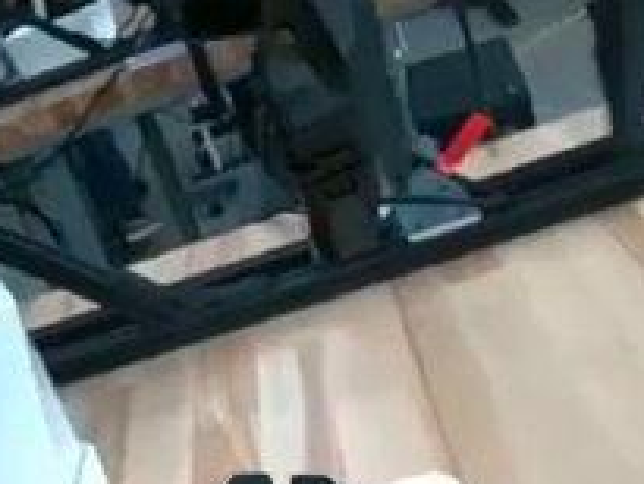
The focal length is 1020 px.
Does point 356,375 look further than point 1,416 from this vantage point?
Yes

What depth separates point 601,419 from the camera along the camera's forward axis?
20.15 inches

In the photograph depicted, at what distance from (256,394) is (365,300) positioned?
0.111m

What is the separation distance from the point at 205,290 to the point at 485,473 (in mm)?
307

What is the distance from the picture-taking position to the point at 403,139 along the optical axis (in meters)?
0.269

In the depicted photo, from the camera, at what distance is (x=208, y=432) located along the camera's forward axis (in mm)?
610

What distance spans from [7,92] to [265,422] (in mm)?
1418

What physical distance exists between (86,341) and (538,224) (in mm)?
331

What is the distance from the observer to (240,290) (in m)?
0.730

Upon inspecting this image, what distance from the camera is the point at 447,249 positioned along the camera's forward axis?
71.5 centimetres

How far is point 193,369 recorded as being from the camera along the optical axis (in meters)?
0.693

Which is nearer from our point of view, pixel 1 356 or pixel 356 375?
pixel 1 356

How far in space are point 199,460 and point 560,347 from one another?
0.700ft

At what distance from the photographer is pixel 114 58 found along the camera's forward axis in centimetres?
178.8

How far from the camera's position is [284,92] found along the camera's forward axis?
0.655 metres

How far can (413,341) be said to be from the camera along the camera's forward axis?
0.634 metres

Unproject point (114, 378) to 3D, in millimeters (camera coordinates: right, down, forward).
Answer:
(-148, 97, 714)

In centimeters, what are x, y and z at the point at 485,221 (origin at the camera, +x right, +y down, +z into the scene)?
(10.8, -1.2, 71.3)

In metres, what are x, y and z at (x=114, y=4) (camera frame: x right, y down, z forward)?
(-0.407, -0.457, 2.014)

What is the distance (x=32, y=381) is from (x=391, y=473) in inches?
7.58
